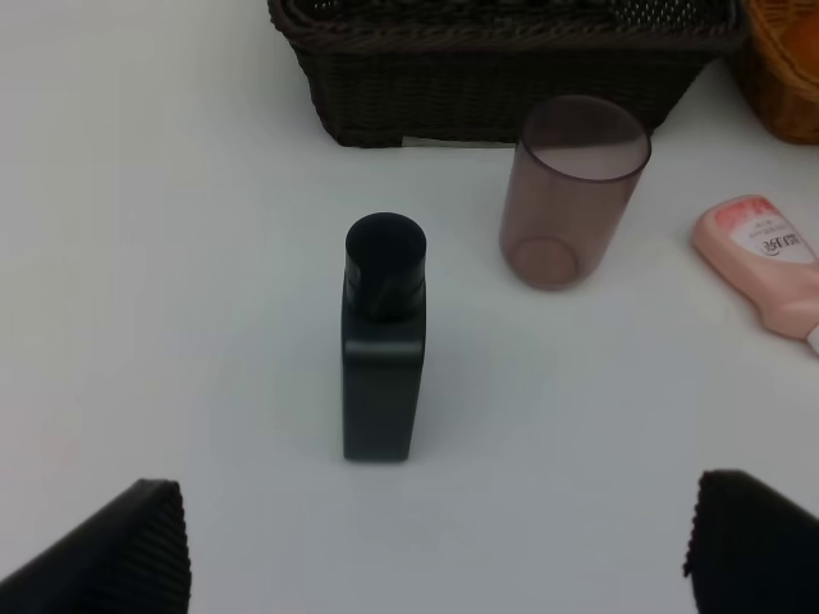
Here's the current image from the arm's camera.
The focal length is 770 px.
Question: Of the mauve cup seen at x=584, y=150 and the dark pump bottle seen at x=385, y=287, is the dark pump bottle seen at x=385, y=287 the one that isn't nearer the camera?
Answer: no

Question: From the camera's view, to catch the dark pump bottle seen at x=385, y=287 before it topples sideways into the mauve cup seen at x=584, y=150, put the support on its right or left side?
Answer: right

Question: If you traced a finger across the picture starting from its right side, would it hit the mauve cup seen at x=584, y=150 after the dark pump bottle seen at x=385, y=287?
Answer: no

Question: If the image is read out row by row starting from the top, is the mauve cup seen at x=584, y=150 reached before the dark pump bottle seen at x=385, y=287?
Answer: yes

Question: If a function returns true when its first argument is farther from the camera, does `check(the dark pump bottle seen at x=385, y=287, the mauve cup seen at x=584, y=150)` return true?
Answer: no

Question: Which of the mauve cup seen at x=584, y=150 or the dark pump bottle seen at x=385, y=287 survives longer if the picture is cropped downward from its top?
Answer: the dark pump bottle

